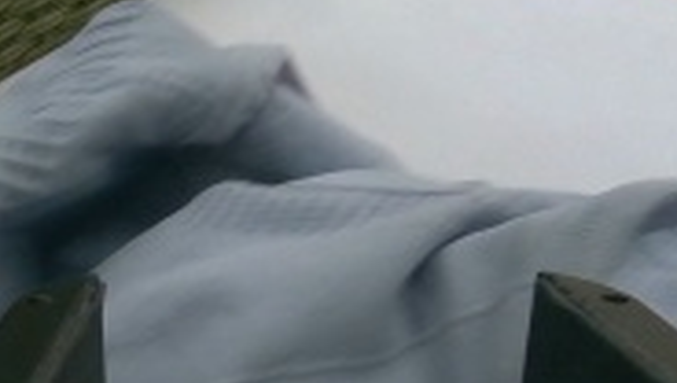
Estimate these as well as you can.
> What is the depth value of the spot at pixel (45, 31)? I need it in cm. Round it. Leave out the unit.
40
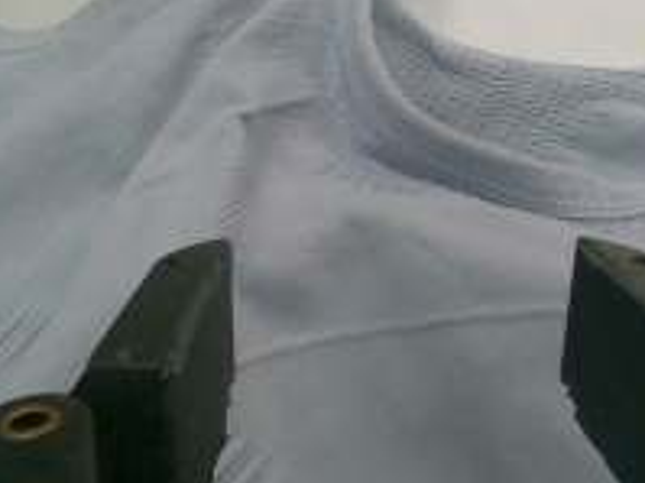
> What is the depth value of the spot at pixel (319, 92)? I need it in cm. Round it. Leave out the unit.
21
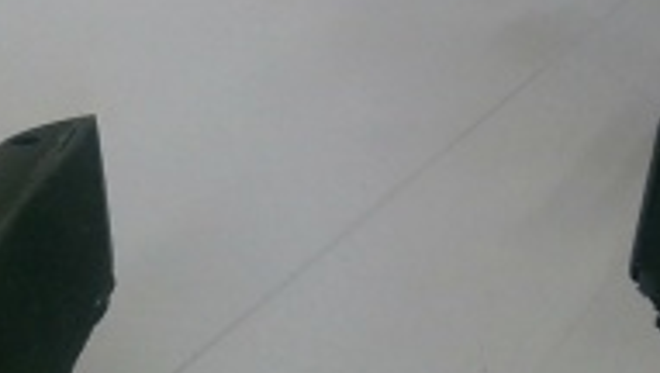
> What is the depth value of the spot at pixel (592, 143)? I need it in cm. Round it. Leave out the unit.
38
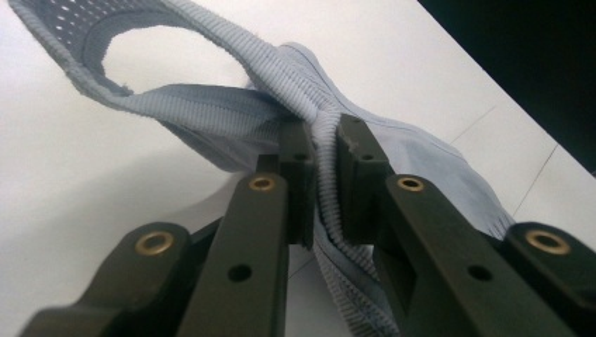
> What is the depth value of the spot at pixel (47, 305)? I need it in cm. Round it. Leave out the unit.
13
